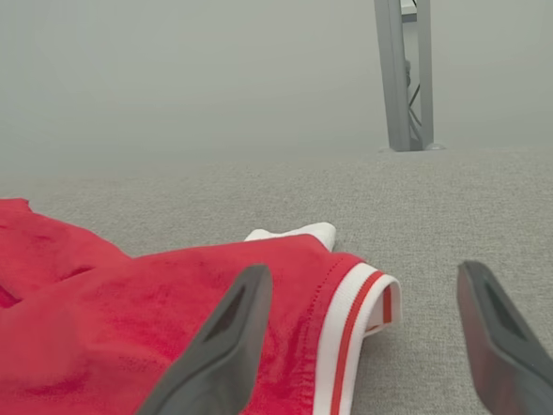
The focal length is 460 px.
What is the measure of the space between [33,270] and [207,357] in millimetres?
234

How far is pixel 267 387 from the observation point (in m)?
0.172

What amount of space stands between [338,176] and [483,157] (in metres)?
0.128

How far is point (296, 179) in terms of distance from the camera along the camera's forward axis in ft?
1.310

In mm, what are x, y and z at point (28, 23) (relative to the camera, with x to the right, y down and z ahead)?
(-360, -270, 762)

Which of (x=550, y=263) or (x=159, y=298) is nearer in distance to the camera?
(x=159, y=298)

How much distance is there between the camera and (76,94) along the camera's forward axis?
0.806 meters

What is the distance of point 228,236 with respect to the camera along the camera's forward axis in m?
0.328

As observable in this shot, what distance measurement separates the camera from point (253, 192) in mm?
388

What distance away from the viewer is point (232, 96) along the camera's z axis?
73.8cm

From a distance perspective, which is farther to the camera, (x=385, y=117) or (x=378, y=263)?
(x=385, y=117)

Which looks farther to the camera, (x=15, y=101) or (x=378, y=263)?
(x=15, y=101)

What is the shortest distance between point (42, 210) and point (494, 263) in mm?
374

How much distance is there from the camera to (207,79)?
0.734 metres

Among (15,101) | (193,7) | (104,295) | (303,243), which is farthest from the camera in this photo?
(15,101)

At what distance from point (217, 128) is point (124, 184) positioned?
1.073 ft

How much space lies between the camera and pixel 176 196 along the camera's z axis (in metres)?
0.409

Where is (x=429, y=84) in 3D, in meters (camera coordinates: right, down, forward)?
(0.218, -0.179, 0.654)

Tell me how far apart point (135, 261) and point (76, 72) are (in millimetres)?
651

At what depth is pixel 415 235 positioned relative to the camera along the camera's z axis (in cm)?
28.4

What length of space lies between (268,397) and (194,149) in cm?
66.6

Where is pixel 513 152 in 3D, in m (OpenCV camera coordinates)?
(0.208, -0.050, 0.387)

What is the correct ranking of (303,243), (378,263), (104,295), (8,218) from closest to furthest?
1. (303,243)
2. (104,295)
3. (378,263)
4. (8,218)
